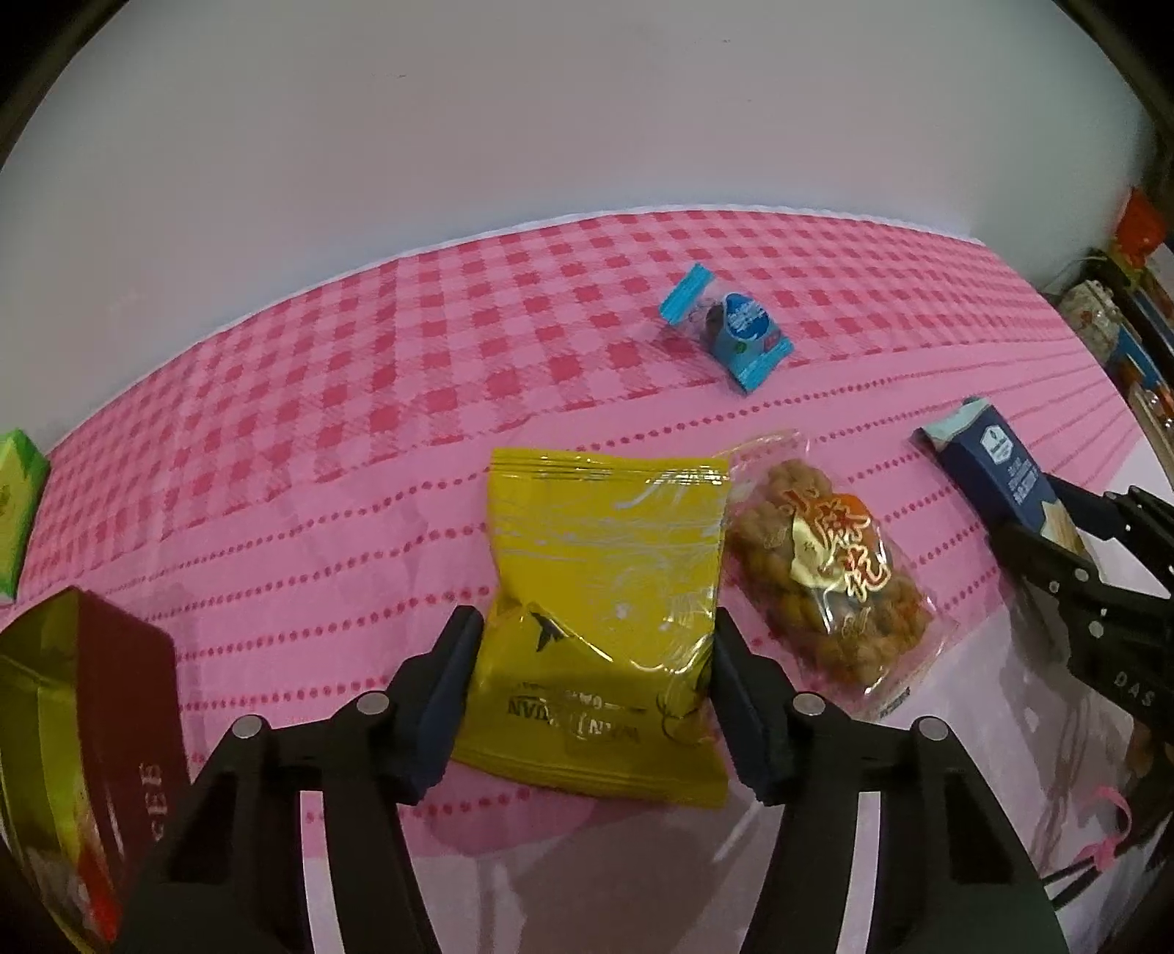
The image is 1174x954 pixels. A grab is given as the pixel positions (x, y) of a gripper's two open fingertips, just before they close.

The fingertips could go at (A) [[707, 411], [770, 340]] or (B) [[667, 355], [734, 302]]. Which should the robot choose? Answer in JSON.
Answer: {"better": "B", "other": "finger_hits_object"}

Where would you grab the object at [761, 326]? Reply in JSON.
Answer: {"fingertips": [[656, 298], [788, 369]]}

